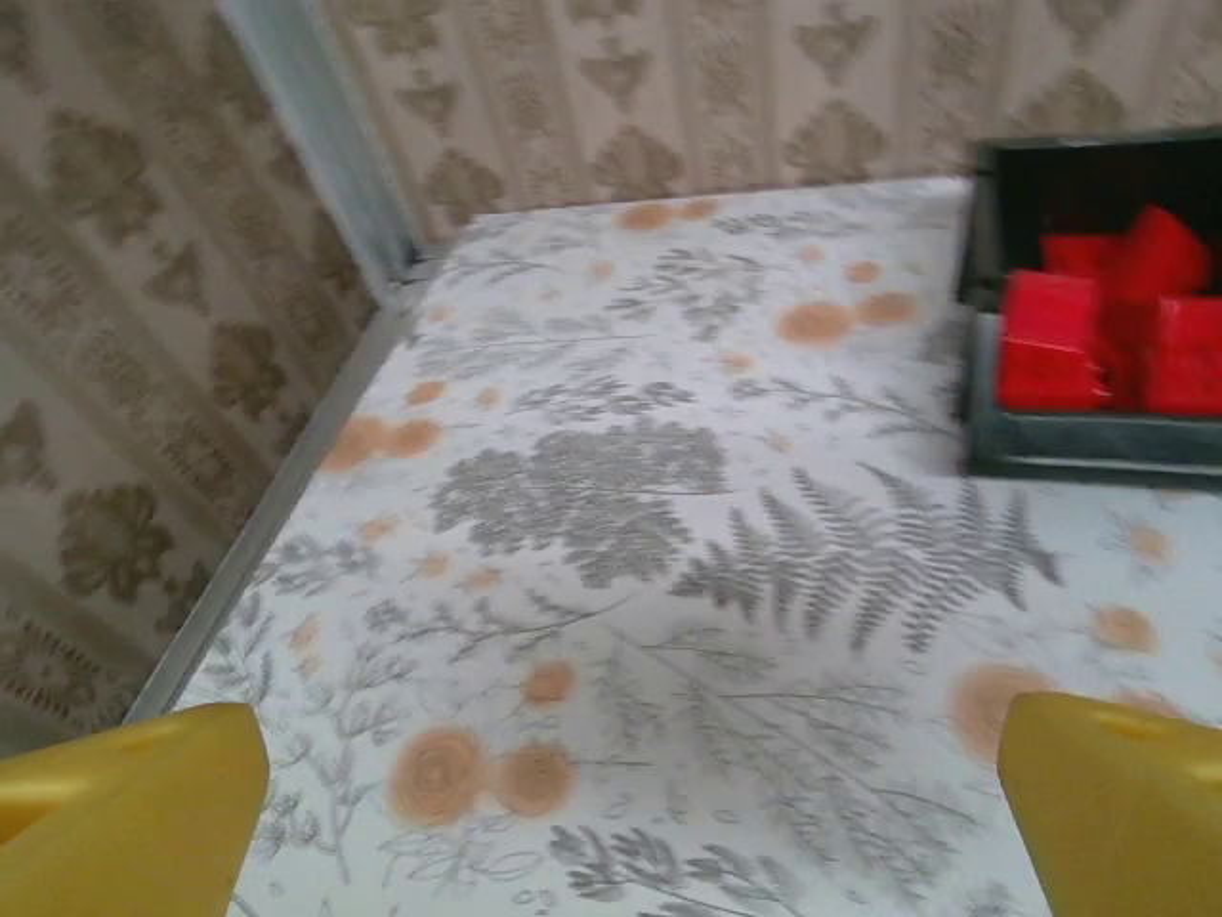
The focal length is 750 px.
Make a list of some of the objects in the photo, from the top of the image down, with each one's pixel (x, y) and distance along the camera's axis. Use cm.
black plastic box: [1024, 190], 37.6 cm
red cube: [1159, 255], 34.1 cm
red cube: [1089, 256], 37.5 cm
red cube: [1049, 321], 30.9 cm
red cube: [1184, 352], 29.5 cm

